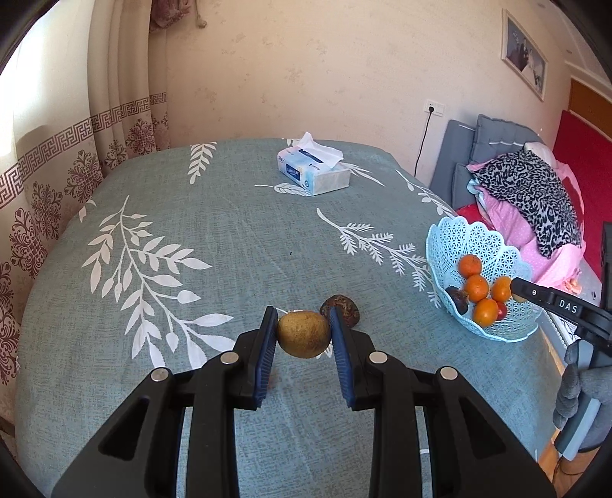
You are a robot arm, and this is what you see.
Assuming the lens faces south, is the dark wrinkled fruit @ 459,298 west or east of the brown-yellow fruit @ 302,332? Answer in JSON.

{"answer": "west"}

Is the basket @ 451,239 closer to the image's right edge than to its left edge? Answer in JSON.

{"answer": "yes"}

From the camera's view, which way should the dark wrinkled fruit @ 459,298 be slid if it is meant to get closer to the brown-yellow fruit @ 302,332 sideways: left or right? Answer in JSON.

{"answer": "left"}

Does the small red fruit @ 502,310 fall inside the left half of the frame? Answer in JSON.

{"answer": "no"}

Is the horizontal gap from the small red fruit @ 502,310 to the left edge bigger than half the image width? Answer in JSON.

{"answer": "yes"}

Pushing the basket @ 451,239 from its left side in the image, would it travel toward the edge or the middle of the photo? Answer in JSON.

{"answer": "the edge"}

